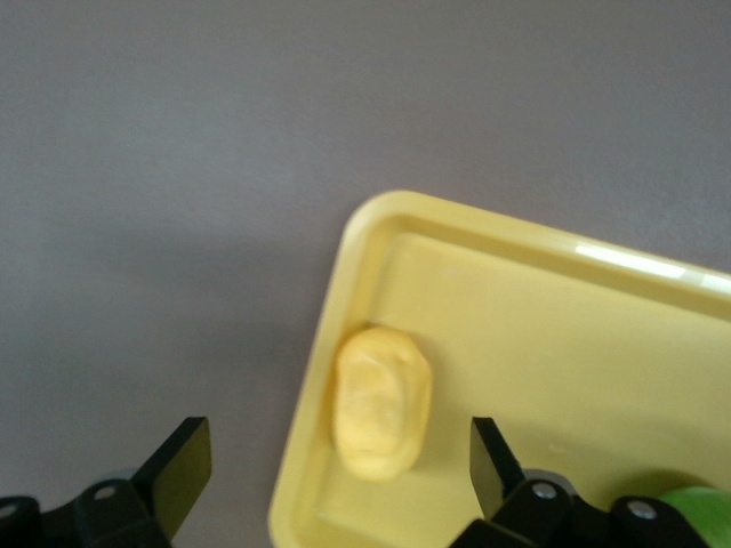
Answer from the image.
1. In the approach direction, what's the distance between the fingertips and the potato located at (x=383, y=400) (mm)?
Something like 112 mm.
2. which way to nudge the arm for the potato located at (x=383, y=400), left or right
My answer: right.
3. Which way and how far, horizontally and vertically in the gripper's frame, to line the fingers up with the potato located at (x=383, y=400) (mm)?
Move 19 mm right and 24 mm down.
